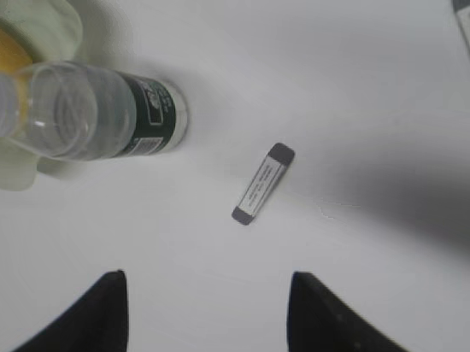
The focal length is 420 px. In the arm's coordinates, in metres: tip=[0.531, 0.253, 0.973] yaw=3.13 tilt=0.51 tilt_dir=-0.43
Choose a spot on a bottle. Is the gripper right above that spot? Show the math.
Bottle: pixel (66, 111)
Spot straight below the gripper: (329, 199)
Error right in the picture ~ -0.114 m
Error up in the picture ~ 0.057 m
Picture right, in the arm's axes = (cos(yaw), sin(yaw)) = (cos(3.13), sin(3.13)) = (-1.000, 0.012)
Picture up, in the arm's axes = (-sin(yaw), cos(yaw)) = (-0.012, -1.000)
Move = error right * picture right + error up * picture up = -0.114 * (-1.000, 0.012) + 0.057 * (-0.012, -1.000) = (0.113, -0.058) m
New position = tip + move = (0.531, 0.253) + (0.113, -0.058) = (0.644, 0.195) m
Distance to move = sqrt(0.113**2 + (-0.058)**2) = 0.127 m
Lined up (within 0.02 m)? 0.127 >= 0.02, so no
